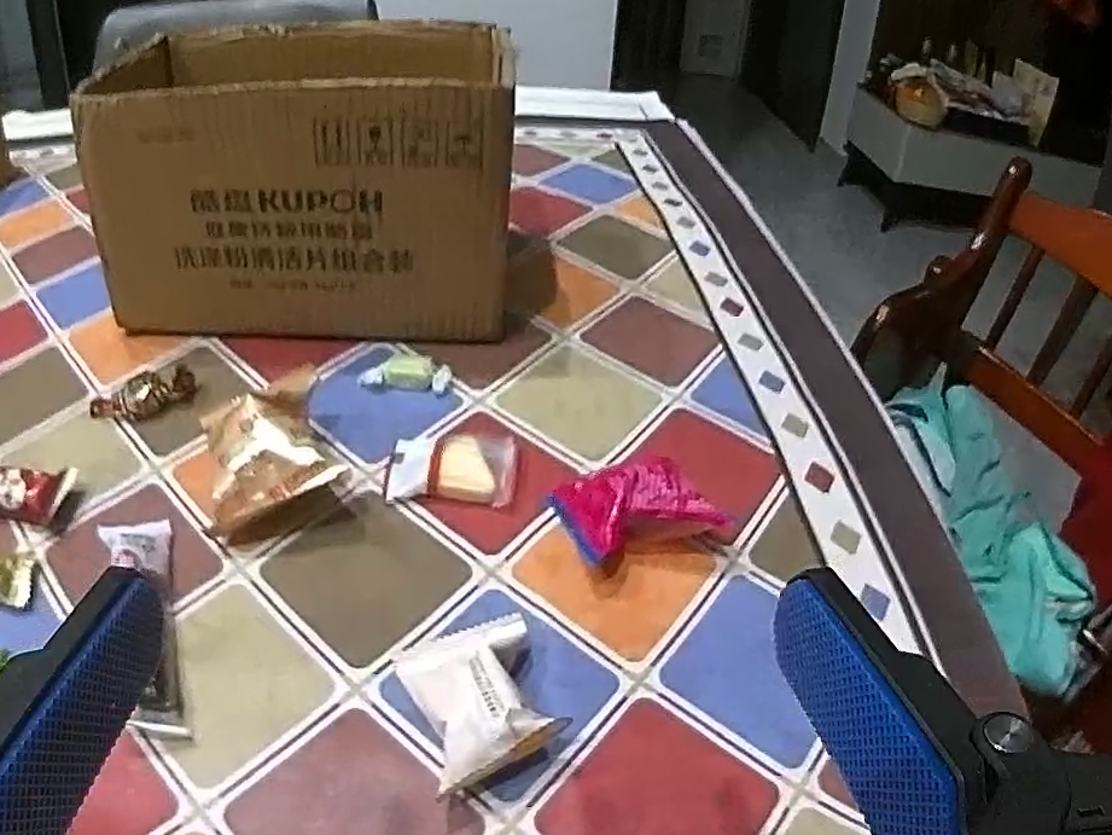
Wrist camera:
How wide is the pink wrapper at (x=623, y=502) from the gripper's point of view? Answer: 0.031 meters
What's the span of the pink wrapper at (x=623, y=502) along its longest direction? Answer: 0.057 meters
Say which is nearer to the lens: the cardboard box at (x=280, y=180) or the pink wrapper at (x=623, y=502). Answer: The pink wrapper
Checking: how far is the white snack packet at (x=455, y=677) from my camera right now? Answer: 0.229 meters
